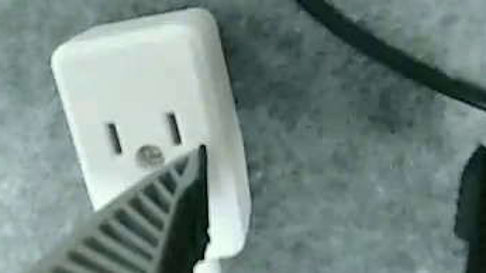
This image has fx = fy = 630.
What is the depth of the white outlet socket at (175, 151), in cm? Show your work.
Physical size ≈ 3.4 cm
Endpoints: (83, 172), (241, 137)
Size in pixels = √((241 - 83)² + (172 - 137)²) = 162 px
Depth = focal length · physical size / size in pixels = 630 · 3.4 / 162 = 13.2 cm
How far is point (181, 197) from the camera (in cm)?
10.7
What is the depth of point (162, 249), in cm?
9.5
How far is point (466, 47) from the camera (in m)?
0.131
